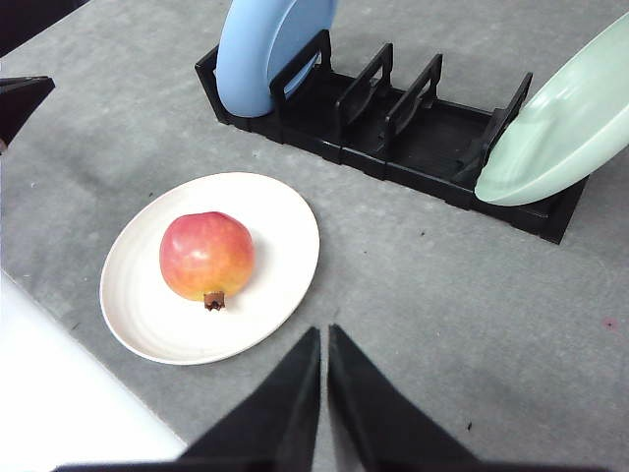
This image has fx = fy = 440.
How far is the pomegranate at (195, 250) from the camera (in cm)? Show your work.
True size ≈ 7.7 cm
Edges: (164, 235), (249, 278)
Size in the image = √((249 − 164)² + (278 − 235)²) = 95 px
Distance from the camera = focal length × true size ÷ size in the image = 440 × 7.7 ÷ 95 = 35.7 cm
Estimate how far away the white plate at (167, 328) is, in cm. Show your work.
True size ≈ 19.9 cm
Edges: (105, 321), (314, 217)
Size in the image = √((314 − 105)² + (321 − 217)²) = 233 px
Distance from the camera = focal length × true size ÷ size in the image = 440 × 19.9 ÷ 233 = 37.6 cm
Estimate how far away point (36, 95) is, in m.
0.37
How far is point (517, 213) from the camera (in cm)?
38.3
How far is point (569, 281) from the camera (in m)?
0.36
